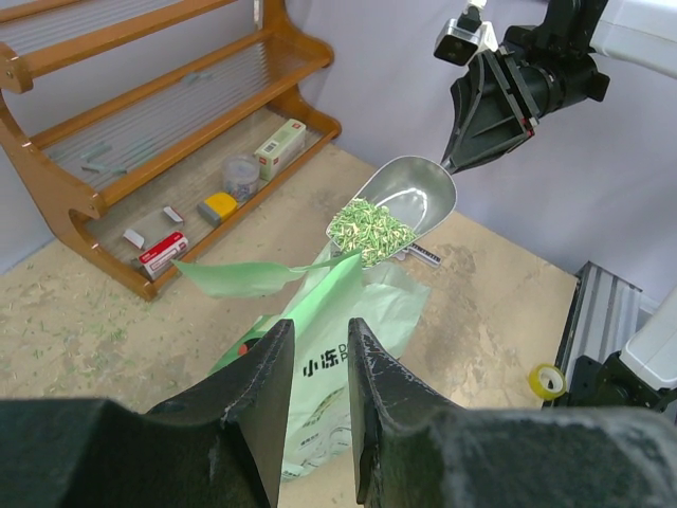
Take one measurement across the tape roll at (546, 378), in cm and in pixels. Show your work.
True span ≈ 4.8 cm
Edges: (529, 382), (565, 382)
Apparent span = 565 - 529 = 36 px
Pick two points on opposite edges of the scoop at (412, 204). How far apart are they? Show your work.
True span ≈ 7.8 cm
Edges: (378, 170), (434, 227)
Apparent span = √((434 - 378)² + (227 - 170)²) = 80 px
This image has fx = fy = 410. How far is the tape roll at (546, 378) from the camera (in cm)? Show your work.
Depth = focal length · true span / apparent span = 410 · 4.8 / 36 = 54.7 cm
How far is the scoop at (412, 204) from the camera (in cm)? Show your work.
Depth = focal length · true span / apparent span = 410 · 7.8 / 80 = 40.0 cm
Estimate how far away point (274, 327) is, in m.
0.132
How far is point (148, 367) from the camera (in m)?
0.507
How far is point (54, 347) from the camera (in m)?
0.501
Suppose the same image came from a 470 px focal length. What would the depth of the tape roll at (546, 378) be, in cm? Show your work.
Depth = focal length · true span / apparent span = 470 · 4.8 / 36 = 62.7 cm
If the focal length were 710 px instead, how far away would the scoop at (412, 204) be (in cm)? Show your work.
Depth = focal length · true span / apparent span = 710 · 7.8 / 80 = 69.2 cm
